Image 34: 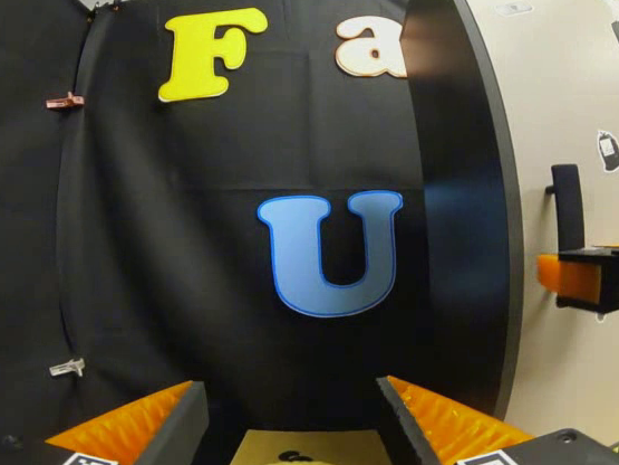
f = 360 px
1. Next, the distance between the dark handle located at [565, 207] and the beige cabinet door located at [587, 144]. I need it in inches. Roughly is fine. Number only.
4
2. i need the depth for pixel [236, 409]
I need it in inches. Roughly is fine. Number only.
30
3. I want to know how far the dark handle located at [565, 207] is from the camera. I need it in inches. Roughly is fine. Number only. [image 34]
10
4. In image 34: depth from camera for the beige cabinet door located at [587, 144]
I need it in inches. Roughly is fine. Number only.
11
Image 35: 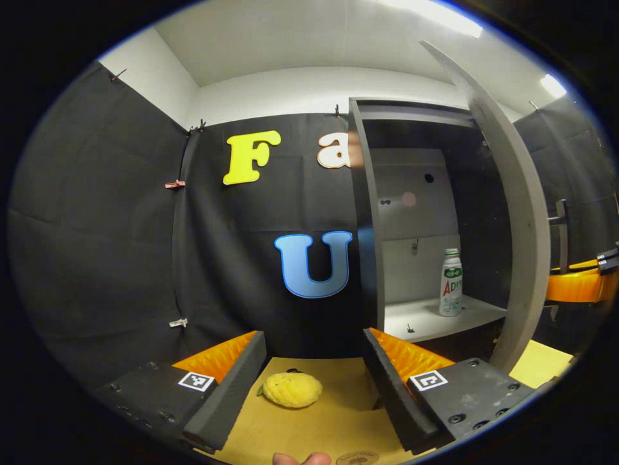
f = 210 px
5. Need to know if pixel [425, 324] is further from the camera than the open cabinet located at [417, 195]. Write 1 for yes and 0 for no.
0
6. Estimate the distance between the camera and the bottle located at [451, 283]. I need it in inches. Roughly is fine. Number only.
17
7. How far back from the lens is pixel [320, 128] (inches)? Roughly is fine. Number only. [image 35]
37
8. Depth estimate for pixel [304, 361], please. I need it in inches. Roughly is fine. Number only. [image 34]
30
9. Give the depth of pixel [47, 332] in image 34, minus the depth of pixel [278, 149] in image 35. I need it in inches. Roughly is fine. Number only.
-12
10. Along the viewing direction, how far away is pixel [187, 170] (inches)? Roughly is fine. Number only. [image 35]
34
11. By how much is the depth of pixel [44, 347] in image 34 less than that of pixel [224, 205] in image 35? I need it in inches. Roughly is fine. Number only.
12
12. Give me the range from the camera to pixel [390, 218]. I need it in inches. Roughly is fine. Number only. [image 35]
26
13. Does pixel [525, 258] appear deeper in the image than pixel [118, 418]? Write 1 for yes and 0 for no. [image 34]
1
